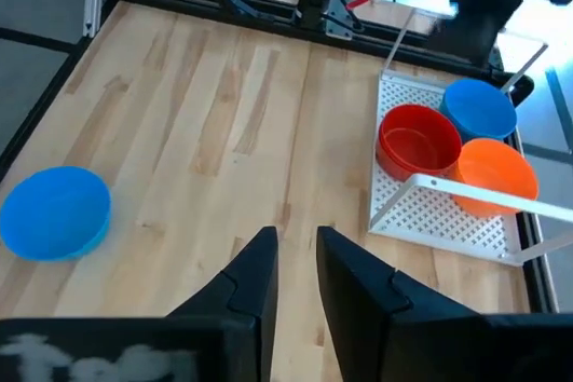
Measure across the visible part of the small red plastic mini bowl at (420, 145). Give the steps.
Physical size ≈ 12.2 cm
Edge pixels: (378, 142), (461, 142)
Apparent size = 461 - 378 = 83 px
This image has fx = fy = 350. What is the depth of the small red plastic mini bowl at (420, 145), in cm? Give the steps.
Distance = focal length * physical size / apparent size = 350 * 12.2 / 83 = 51.4 cm
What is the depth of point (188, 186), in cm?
48.9
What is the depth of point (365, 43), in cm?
65.7
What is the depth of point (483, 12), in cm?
34.6
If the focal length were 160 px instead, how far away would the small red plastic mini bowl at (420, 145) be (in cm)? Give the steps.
Distance = focal length * physical size / apparent size = 160 * 12.2 / 83 = 23.5 cm
